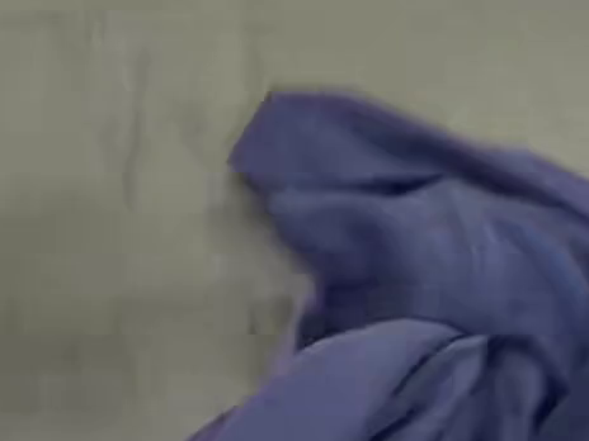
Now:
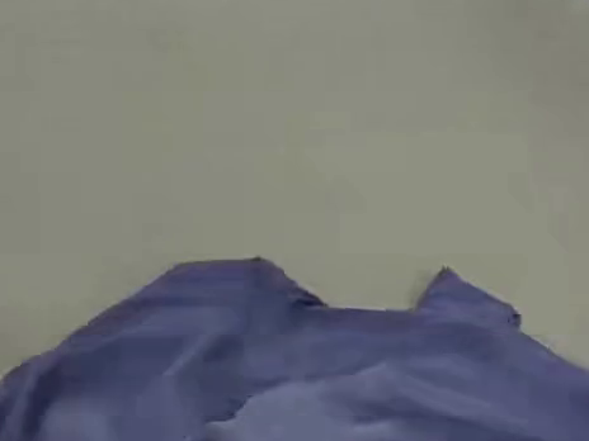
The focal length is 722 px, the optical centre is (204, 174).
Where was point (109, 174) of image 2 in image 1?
out of view
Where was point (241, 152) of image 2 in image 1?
out of view
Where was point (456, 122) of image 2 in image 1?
out of view
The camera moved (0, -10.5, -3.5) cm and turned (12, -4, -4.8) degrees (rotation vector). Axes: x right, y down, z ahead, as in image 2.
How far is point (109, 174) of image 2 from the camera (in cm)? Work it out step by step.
Same point in image 1: out of view, so can't triangulate
Estimated depth ≈ 50.8 cm
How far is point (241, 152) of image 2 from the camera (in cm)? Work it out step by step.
Same point in image 1: out of view, so can't triangulate
Estimated depth ≈ 56.3 cm
